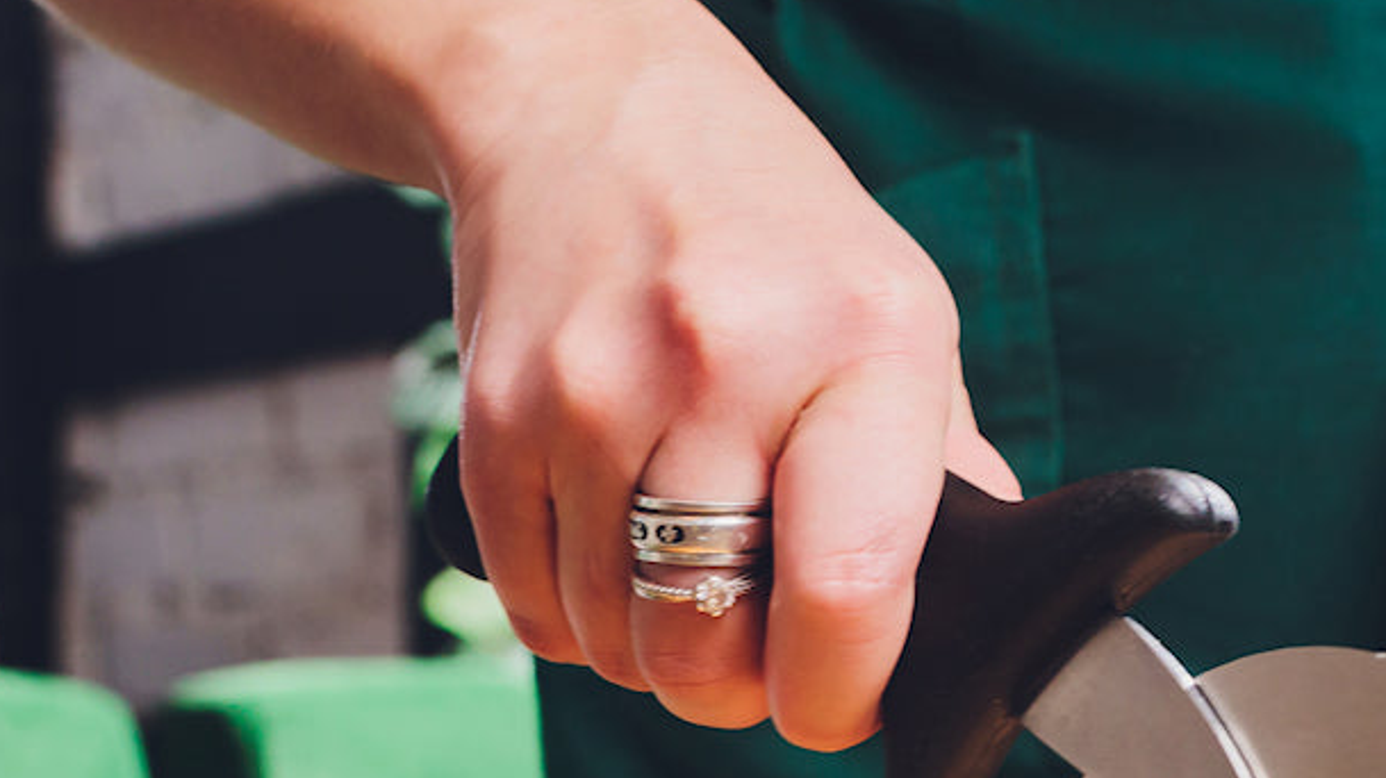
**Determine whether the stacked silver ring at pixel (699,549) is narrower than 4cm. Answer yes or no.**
Yes

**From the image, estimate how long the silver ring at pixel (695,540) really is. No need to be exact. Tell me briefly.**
End to end, the silver ring at pixel (695,540) spans about 2cm.

